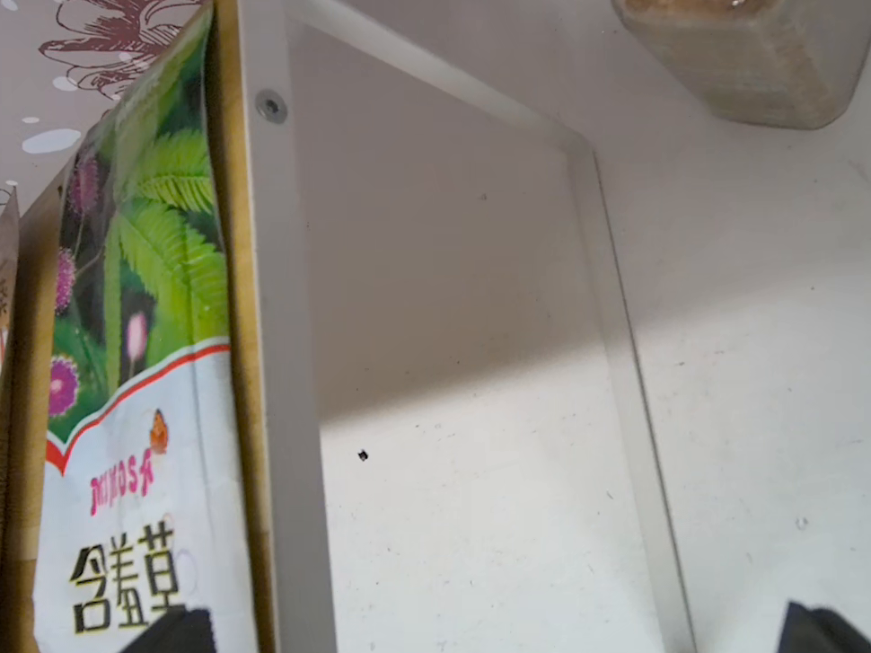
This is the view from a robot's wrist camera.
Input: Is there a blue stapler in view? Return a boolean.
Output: False
